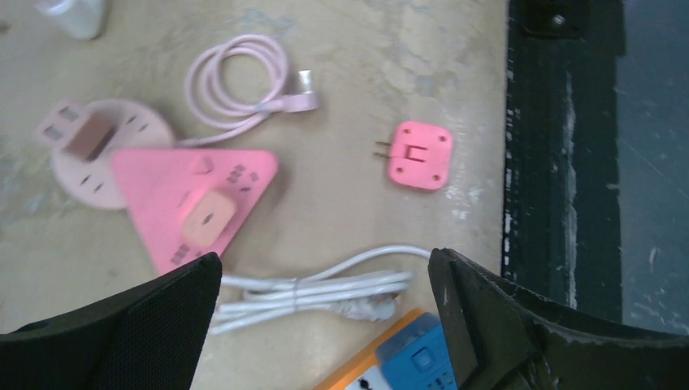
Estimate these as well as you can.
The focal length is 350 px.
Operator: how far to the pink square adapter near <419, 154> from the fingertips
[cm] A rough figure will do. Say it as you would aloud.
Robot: Twenty-one centimetres
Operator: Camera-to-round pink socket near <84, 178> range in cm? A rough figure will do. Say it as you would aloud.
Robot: Thirty-one centimetres
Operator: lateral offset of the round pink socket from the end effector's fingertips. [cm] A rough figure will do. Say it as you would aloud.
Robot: Twenty-three centimetres left
